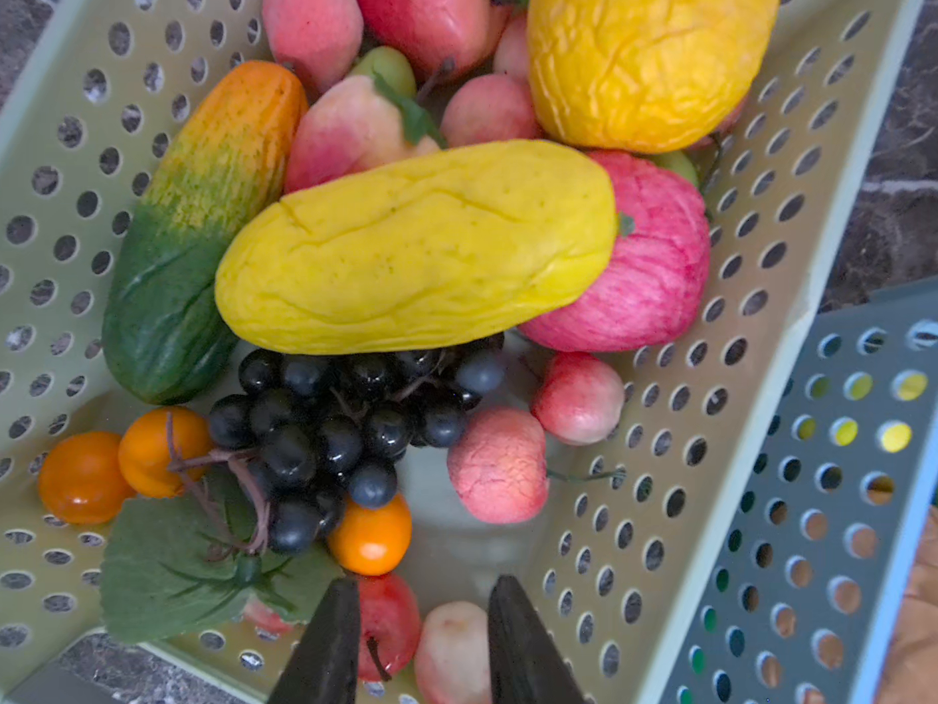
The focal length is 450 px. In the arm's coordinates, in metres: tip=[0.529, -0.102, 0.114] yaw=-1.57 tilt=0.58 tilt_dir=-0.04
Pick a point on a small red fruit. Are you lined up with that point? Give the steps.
Small red fruit: pixel (390, 626)
Spot straight below the gripper: (412, 521)
Error right in the image ≈ -0.008 m
Error up in the image ≈ -0.033 m
Image right, in the arm's axes = (cos(yaw), sin(yaw)) = (cos(-1.57), sin(-1.57)) = (0.001, -1.000)
Image up, in the arm's axes = (-sin(yaw), cos(yaw)) = (1.000, 0.001)
Move = error right × image right + error up × image up = -0.008 × (0.001, -1.000) + (-0.033) × (1.000, 0.001) = (-0.033, 0.008) m
Target = tip + move = (0.529, -0.102) + (-0.033, 0.008) = (0.496, -0.094) m
Length of the move = √((-0.033)² + 0.008²) = 0.034 m
Lined up (within 0.02 m)? 0.034 ≥ 0.02, so no
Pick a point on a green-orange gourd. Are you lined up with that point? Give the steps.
Green-orange gourd: pixel (197, 229)
Spot straight below the gripper: (412, 521)
Error right in the image ≈ -0.072 m
Error up in the image ≈ 0.095 m
Image right, in the arm's axes = (cos(yaw), sin(yaw)) = (cos(-1.57), sin(-1.57)) = (0.001, -1.000)
Image up, in the arm's axes = (-sin(yaw), cos(yaw)) = (1.000, 0.001)
Move = error right × image right + error up × image up = -0.072 × (0.001, -1.000) + 0.095 × (1.000, 0.001) = (0.095, 0.072) m
Target = tip + move = (0.529, -0.102) + (0.095, 0.072) = (0.624, -0.030) m
Length of the move = √(0.095² + 0.072²) = 0.119 m
Lined up (within 0.02 m)? 0.119 ≥ 0.02, so no
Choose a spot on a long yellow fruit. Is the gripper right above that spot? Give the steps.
Long yellow fruit: pixel (412, 249)
Spot straight below the gripper: (412, 521)
Error right in the image ≈ -0.001 m
Error up in the image ≈ 0.075 m
Image right, in the arm's axes = (cos(yaw), sin(yaw)) = (cos(-1.57), sin(-1.57)) = (0.001, -1.000)
Image up, in the arm's axes = (-sin(yaw), cos(yaw)) = (1.000, 0.001)
Move = error right × image right + error up × image up = -0.001 × (0.001, -1.000) + 0.075 × (1.000, 0.001) = (0.075, 0.001) m
Target = tip + move = (0.529, -0.102) + (0.075, 0.001) = (0.604, -0.101) m
Length of the move = √(0.075² + 0.001²) = 0.075 m
Lined up (within 0.02 m)? 0.075 ≥ 0.02, so no
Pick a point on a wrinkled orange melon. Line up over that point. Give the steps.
Wrinkled orange melon: pixel (652, 43)
Spot straight below the gripper: (412, 521)
Error right in the image ≈ 0.063 m
Error up in the image ≈ 0.129 m
Image right, in the arm's axes = (cos(yaw), sin(yaw)) = (cos(-1.57), sin(-1.57)) = (0.001, -1.000)
Image up, in the arm's axes = (-sin(yaw), cos(yaw)) = (1.000, 0.001)
Move = error right × image right + error up × image up = 0.063 × (0.001, -1.000) + 0.129 × (1.000, 0.001) = (0.129, -0.063) m
Target = tip + move = (0.529, -0.102) + (0.129, -0.063) = (0.658, -0.165) m
Length of the move = √(0.129² + (-0.063)²) = 0.144 m
Lined up to begin with (within 0.02 m)? 0.144 ≥ 0.02, so no
